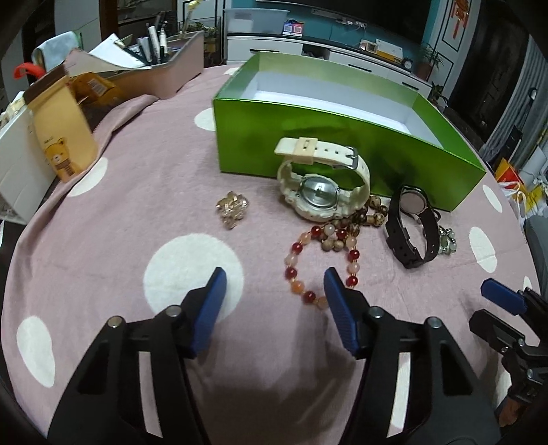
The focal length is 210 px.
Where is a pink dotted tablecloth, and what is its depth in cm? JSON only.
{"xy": [136, 191], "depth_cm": 16.6}
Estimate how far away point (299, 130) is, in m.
0.144
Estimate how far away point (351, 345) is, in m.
0.065
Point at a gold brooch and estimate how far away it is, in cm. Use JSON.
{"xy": [232, 207], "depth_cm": 15.0}
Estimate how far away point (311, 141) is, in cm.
13.5
